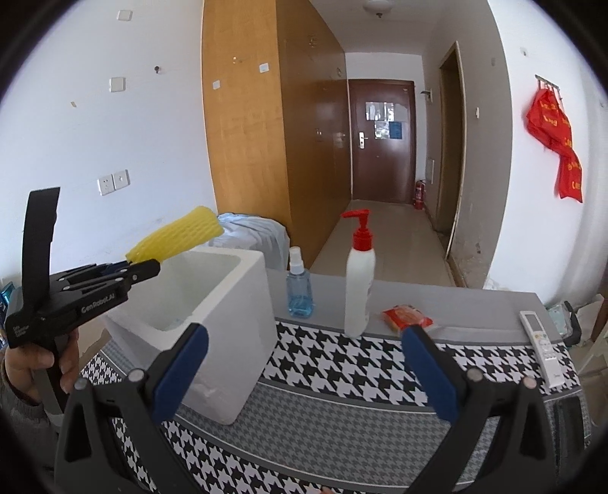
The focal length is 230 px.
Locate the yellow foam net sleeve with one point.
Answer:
[179,233]

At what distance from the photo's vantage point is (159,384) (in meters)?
0.060

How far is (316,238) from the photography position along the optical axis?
200.6cm

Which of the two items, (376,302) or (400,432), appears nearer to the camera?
(400,432)

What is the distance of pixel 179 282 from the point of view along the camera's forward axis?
32.2 centimetres

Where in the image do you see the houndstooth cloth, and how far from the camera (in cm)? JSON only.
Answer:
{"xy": [342, 365], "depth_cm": 30.6}

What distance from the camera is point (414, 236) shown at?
2.351 m

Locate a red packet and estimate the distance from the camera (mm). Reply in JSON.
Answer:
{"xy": [407, 317], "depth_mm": 345}

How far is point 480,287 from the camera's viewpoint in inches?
44.03

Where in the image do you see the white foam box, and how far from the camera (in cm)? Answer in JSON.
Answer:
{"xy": [243, 327], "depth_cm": 24.7}

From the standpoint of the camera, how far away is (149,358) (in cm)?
17.8

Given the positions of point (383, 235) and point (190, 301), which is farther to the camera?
point (383, 235)

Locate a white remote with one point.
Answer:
(542, 348)

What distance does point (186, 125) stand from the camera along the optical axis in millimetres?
1142

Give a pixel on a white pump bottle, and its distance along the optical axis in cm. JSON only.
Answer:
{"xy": [359, 281], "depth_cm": 30.2}

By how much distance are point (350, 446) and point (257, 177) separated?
142.7cm

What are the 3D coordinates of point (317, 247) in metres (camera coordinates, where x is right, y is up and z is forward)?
(0.114, 0.095, 2.067)

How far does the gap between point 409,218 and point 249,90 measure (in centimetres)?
251.7

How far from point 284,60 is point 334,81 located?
1434 mm

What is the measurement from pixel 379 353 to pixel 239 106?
1461mm

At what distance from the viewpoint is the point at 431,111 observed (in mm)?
2316

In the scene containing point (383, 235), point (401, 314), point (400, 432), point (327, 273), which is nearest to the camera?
point (400, 432)

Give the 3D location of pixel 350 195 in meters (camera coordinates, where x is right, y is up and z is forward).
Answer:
(0.711, 0.980, 3.503)
